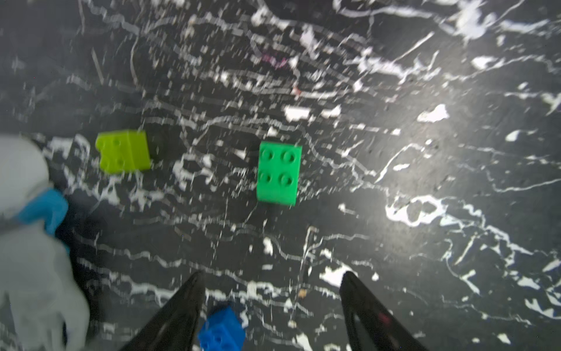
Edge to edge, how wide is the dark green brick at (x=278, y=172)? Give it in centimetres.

3.1 cm

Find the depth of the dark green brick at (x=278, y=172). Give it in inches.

5.8 in

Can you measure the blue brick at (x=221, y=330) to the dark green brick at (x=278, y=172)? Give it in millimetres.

148 mm

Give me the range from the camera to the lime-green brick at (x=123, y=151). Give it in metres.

0.167 m

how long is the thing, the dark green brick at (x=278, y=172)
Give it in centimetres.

4.5 cm

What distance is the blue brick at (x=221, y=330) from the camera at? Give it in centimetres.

18.0 cm

